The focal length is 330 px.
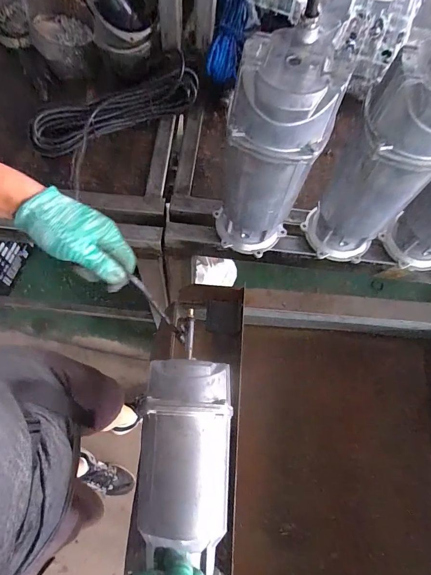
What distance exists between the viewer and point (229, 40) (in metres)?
0.786

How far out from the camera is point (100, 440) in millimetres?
1198

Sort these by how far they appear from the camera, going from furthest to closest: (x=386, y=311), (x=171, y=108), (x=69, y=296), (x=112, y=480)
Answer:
(x=69, y=296) > (x=112, y=480) > (x=171, y=108) > (x=386, y=311)

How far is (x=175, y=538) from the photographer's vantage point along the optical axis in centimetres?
34.3

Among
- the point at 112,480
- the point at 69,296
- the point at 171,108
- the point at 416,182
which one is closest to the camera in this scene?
the point at 416,182

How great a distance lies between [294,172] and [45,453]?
476 millimetres

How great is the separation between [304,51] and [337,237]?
11.70 inches

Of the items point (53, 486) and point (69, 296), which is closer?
point (53, 486)

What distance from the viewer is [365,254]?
2.213ft

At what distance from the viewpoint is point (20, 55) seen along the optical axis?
2.817 ft

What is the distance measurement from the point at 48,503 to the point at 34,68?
0.939 m

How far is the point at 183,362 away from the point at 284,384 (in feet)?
1.459

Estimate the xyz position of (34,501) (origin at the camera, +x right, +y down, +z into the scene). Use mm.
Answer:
(-207, 245, 319)

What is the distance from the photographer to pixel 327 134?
1.507 feet

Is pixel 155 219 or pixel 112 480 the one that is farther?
pixel 112 480

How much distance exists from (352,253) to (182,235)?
0.323 metres

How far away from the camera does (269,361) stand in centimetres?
82.3

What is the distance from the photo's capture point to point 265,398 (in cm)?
81.0

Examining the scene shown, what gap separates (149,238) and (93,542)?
3.901ft

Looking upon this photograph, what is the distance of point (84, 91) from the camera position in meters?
0.853

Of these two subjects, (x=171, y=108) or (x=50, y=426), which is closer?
(x=50, y=426)

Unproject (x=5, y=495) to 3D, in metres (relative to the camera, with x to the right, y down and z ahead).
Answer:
(-0.200, 0.198, 0.264)

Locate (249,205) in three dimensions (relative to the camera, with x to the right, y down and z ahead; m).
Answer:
(0.048, -0.114, 0.546)
